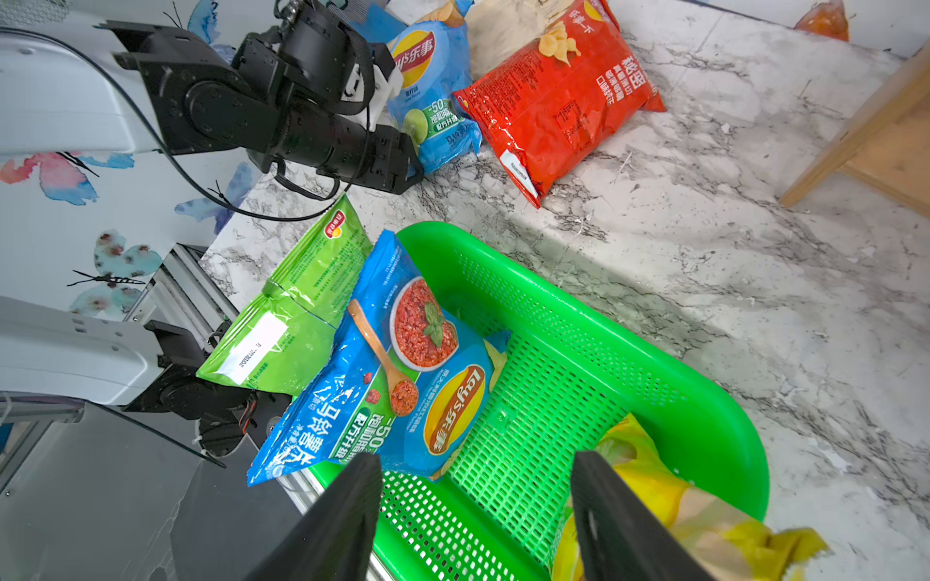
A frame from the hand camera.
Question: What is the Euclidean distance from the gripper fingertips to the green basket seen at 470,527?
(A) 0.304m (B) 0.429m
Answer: A

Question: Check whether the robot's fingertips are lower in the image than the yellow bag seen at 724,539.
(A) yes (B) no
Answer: B

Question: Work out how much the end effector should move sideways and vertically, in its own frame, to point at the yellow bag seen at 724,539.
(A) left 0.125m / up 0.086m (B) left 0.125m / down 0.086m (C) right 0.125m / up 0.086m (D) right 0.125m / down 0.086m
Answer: D

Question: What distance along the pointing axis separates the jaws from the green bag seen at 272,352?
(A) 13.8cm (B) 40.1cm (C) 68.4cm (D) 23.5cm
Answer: A

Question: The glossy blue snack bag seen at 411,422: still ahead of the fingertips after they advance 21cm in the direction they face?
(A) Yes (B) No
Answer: B

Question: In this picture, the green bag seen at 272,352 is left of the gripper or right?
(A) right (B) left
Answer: B

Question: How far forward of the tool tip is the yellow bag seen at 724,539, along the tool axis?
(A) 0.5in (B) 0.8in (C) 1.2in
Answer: C

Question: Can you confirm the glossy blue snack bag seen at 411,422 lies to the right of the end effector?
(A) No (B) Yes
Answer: A

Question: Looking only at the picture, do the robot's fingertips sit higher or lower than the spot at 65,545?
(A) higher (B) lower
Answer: A

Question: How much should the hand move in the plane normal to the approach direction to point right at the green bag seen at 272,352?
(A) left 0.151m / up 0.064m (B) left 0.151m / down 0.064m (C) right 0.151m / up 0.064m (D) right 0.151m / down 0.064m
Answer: B

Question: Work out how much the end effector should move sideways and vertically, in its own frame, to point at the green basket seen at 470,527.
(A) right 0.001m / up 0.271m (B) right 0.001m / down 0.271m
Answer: B

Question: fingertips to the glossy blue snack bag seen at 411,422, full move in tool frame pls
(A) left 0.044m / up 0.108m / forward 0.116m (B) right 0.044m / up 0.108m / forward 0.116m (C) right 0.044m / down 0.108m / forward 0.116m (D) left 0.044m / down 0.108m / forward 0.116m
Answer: D

